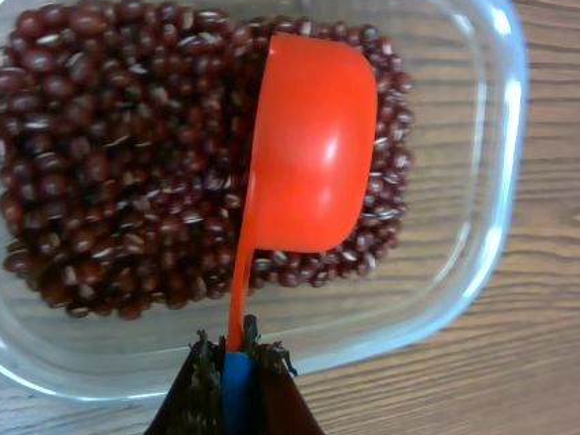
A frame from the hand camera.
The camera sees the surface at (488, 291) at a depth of 26 centimeters.
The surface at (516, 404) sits 30 centimeters from the camera.
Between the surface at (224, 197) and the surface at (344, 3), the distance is 11 centimeters.
